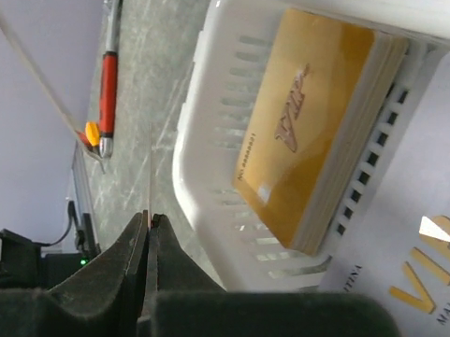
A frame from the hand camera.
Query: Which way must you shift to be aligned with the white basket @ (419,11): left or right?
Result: Right
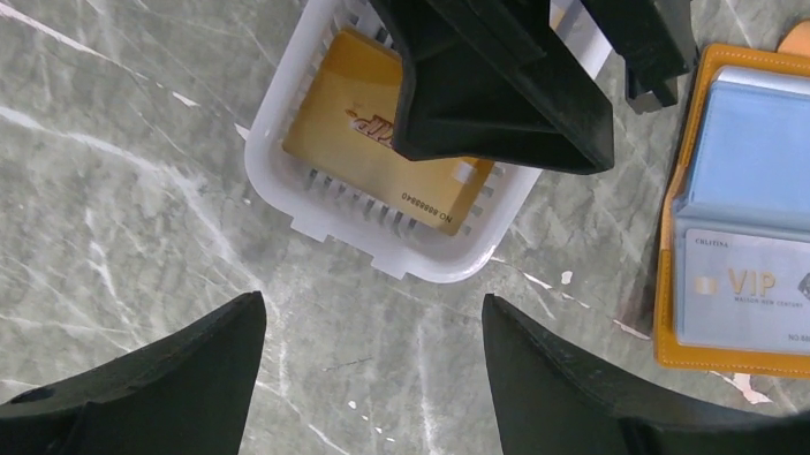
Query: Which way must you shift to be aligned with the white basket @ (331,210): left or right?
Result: Left
